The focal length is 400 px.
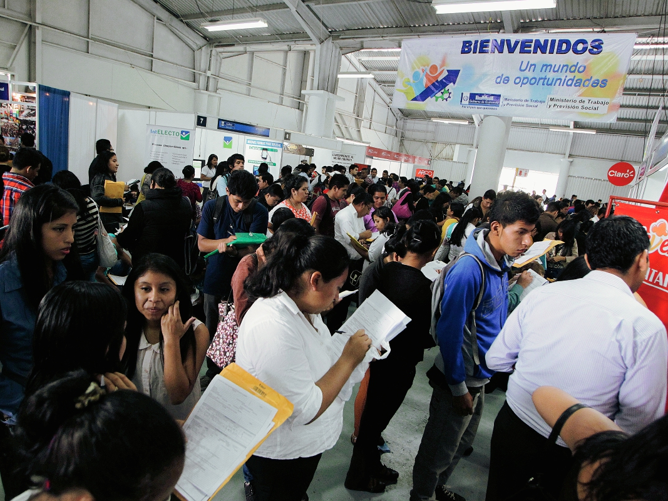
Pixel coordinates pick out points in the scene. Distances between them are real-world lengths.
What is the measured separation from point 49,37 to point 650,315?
1299 centimetres

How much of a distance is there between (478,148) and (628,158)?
584 inches

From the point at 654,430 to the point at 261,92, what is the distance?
55.1ft

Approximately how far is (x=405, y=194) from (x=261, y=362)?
218 inches

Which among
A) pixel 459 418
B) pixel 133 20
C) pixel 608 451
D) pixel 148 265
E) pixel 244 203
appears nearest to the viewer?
pixel 608 451

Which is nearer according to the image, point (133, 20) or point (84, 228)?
point (84, 228)

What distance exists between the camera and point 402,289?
1.97 meters

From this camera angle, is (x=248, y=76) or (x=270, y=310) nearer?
(x=270, y=310)

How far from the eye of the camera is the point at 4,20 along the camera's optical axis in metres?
9.01

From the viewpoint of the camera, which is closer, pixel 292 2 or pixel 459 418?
pixel 459 418

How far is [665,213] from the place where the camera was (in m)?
2.42

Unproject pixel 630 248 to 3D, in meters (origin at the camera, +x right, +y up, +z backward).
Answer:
(1.00, 0.01, -1.38)

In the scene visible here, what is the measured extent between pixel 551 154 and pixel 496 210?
23.1m

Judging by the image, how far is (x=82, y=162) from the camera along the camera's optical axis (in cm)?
729

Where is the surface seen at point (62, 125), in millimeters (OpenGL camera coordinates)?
(-4703, 2159, -6722)

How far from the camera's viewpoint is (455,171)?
23423 mm

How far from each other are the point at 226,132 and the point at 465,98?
5338 mm

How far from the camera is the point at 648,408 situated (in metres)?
1.19

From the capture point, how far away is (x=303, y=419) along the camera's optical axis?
113cm

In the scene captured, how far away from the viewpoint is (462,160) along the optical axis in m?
24.1

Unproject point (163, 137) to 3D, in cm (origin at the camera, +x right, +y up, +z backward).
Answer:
(-321, 213, -738)

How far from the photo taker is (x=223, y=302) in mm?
2264

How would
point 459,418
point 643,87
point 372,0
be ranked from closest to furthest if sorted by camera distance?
point 459,418 < point 372,0 < point 643,87
